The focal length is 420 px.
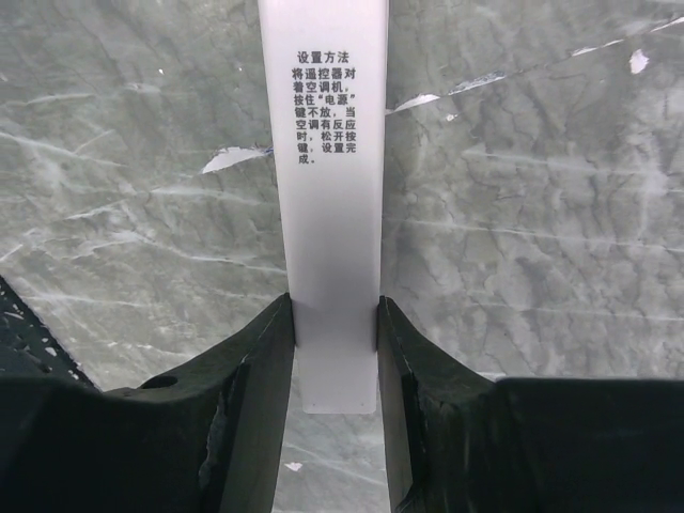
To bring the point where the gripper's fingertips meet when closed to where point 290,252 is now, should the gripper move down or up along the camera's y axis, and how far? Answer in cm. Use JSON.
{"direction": "up", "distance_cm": 1.9}

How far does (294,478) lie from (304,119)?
0.707ft

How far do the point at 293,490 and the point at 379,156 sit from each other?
22.0 cm

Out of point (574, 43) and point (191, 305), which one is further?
point (191, 305)

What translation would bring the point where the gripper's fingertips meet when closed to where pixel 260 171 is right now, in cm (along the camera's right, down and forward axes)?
(-2.7, -4.9, 0.4)

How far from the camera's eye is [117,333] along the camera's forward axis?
0.192 metres

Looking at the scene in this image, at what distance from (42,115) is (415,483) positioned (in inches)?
6.45

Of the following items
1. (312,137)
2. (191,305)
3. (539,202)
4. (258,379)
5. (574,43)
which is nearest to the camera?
(258,379)

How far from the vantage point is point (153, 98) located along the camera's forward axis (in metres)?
0.141

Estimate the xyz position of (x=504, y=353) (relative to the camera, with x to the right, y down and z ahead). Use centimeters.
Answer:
(7.2, 4.6, 19.5)

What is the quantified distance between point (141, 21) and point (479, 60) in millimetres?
107

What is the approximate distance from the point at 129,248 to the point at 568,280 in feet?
0.595

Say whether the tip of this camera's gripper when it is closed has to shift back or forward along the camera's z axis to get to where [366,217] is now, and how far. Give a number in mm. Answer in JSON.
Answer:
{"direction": "back", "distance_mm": 28}

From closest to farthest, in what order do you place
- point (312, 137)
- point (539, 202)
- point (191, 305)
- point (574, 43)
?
1. point (312, 137)
2. point (574, 43)
3. point (539, 202)
4. point (191, 305)

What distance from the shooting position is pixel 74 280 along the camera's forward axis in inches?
6.99

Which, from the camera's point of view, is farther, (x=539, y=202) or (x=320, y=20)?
(x=539, y=202)

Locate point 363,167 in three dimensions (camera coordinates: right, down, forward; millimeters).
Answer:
(4, -24, 114)

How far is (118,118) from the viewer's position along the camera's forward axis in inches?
5.68

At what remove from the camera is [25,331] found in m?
0.190

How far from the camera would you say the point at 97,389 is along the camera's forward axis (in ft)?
0.688

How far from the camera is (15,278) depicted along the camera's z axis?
178 mm

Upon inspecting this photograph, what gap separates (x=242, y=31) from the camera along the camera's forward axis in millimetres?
131

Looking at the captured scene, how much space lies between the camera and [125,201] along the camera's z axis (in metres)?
0.160

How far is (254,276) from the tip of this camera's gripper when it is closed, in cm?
4.4

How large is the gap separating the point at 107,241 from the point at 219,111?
7.3cm

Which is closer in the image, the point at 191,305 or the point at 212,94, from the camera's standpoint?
the point at 212,94

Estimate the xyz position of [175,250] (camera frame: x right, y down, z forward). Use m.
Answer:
(-0.071, -0.001, 0.170)
